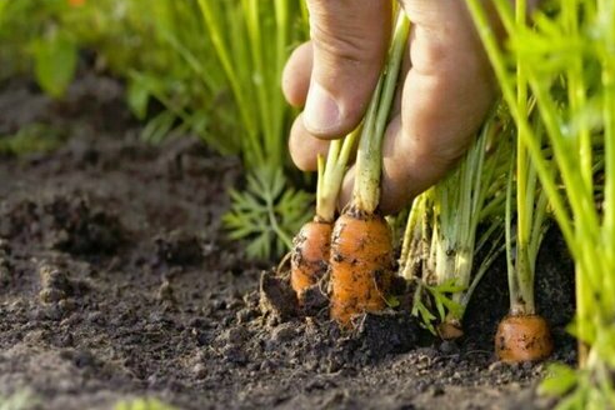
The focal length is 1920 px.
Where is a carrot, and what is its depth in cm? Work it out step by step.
Location: (363, 215)
Edges: (350, 325), (400, 15)
Apparent size = sqrt((400 - 350)**2 + (325 - 15)**2) = 314 px
Actual size ~ 10.7 cm
Distance from the camera = focal length * actual size / apparent size = 1920 * 10.7 / 314 = 65.4 cm
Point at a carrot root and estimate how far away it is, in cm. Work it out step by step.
Location: (360, 265)
Edges: (350, 325), (365, 214)
Apparent size = sqrt((365 - 350)**2 + (325 - 214)**2) = 112 px
Actual size ~ 3.8 cm
Distance from the camera = focal length * actual size / apparent size = 1920 * 3.8 / 112 = 65.1 cm
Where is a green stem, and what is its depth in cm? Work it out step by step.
Location: (379, 124)
Edges: (359, 209), (401, 11)
Apparent size = sqrt((401 - 359)**2 + (209 - 11)**2) = 202 px
Actual size ~ 6.9 cm
Distance from the camera = focal length * actual size / apparent size = 1920 * 6.9 / 202 = 65.6 cm
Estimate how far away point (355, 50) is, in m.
0.64
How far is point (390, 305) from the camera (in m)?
0.65
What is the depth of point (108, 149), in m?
0.92
